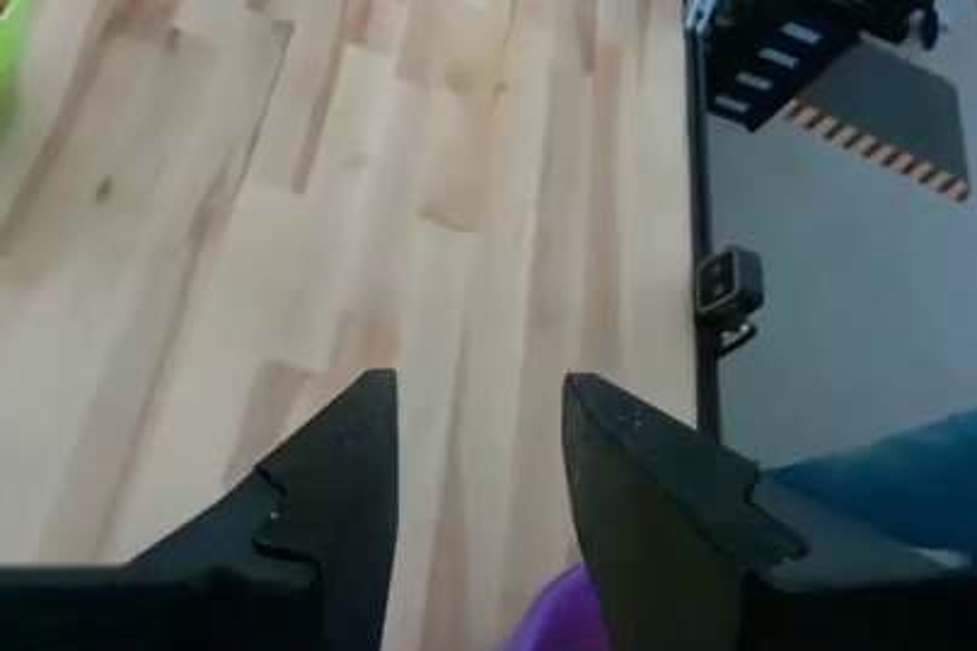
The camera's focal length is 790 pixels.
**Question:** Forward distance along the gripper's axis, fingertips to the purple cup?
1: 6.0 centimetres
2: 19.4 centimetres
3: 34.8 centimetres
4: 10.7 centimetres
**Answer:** 2

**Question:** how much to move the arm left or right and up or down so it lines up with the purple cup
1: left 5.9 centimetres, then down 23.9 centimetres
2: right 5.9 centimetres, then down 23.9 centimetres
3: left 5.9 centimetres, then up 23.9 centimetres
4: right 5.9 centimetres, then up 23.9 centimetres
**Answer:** 2

